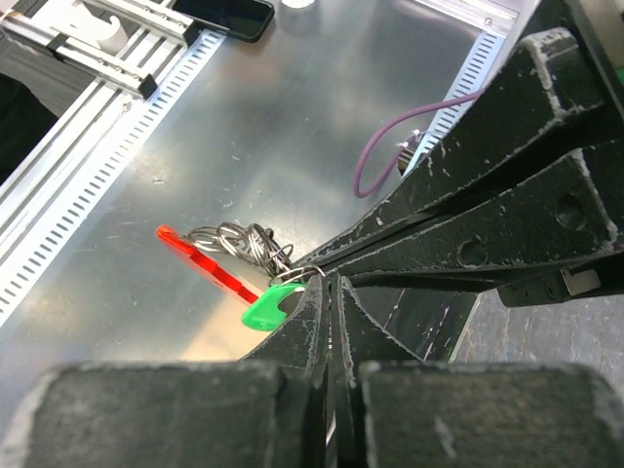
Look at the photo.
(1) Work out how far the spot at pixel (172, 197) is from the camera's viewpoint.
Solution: 567 millimetres from the camera.
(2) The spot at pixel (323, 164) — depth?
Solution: Its depth is about 574 millimetres.
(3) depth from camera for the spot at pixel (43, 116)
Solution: It's about 838 millimetres away.
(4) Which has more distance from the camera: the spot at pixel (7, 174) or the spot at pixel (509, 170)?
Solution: The spot at pixel (7, 174), by depth.
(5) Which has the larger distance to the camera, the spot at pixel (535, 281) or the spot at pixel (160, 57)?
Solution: The spot at pixel (160, 57), by depth.
